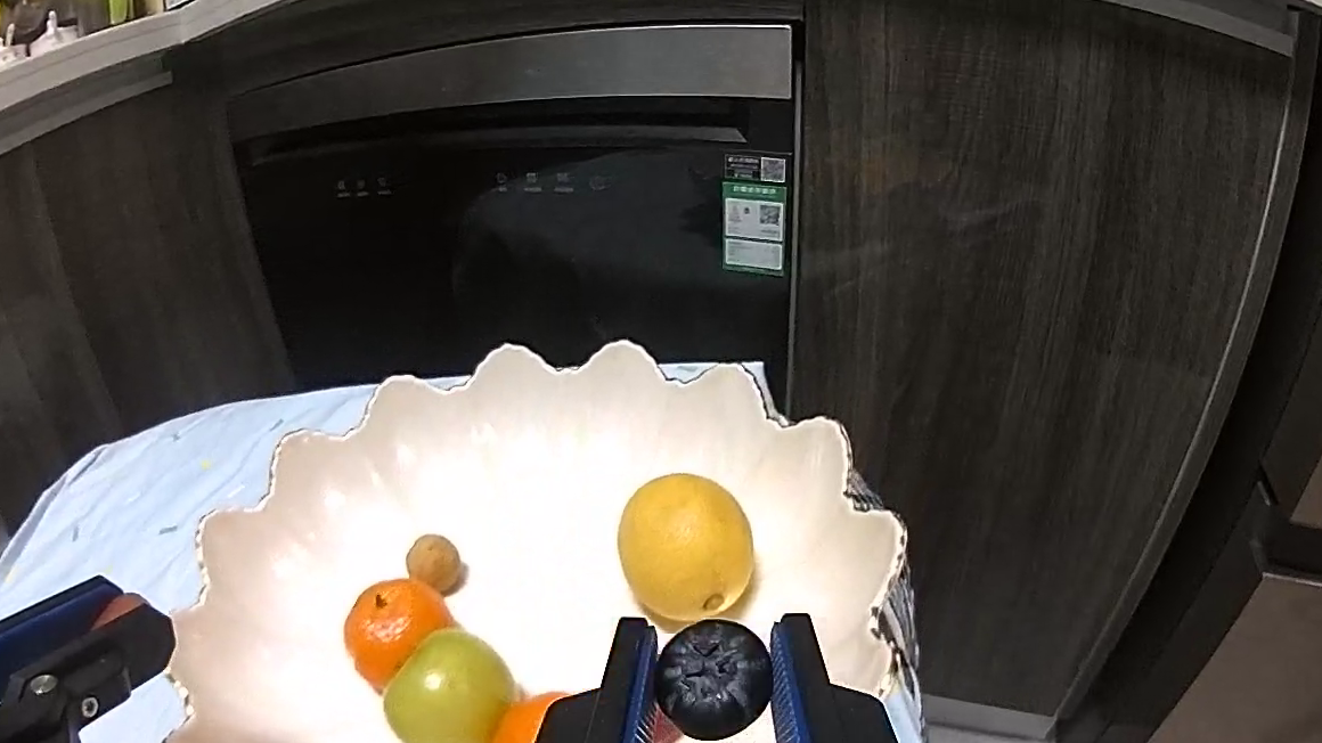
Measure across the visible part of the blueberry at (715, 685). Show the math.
True size ≈ 2.1 cm
Edge pixels: (686, 627), (739, 732)
Apparent size = √((739 - 686)² + (732 - 627)²) = 118 px
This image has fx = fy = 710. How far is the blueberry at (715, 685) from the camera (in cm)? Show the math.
Distance = focal length · true size / apparent size = 710 · 2.1 / 118 = 12.6 cm
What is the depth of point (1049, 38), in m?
0.324
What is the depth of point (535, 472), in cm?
34.2
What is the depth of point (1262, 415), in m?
0.371
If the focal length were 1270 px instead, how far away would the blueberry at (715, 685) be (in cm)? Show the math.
Distance = focal length · true size / apparent size = 1270 · 2.1 / 118 = 22.6 cm
